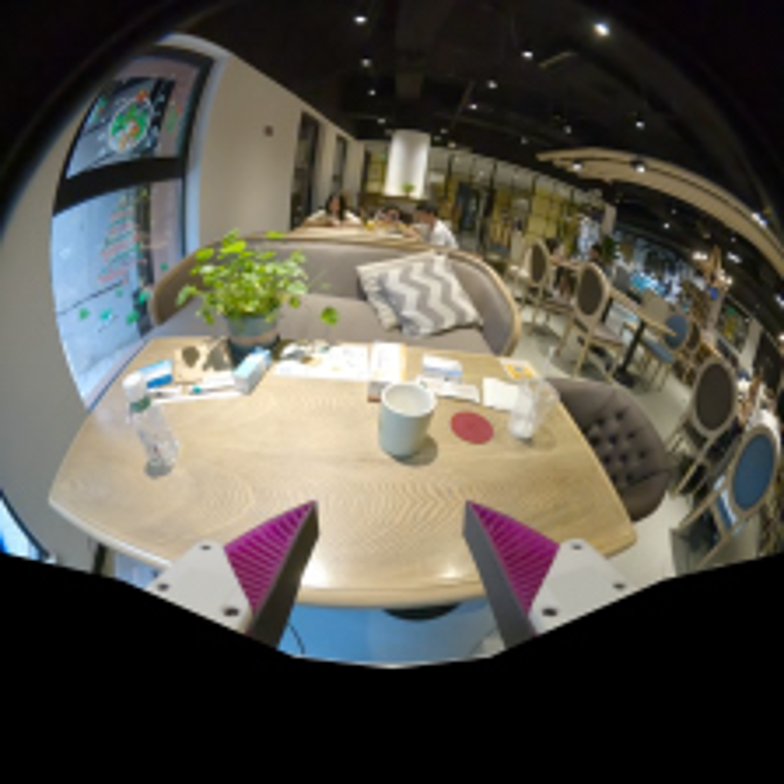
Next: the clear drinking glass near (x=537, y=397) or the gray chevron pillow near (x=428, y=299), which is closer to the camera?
The closer one is the clear drinking glass.

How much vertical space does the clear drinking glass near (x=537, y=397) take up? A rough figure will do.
It stands 11 cm high.

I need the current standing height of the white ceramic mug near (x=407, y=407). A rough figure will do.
I'd say 10 cm.

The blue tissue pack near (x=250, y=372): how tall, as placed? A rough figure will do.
It stands 4 cm high.

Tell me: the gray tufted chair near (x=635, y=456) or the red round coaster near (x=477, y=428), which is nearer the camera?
The red round coaster is closest.

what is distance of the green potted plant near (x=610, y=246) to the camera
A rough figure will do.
Close to 446 cm.

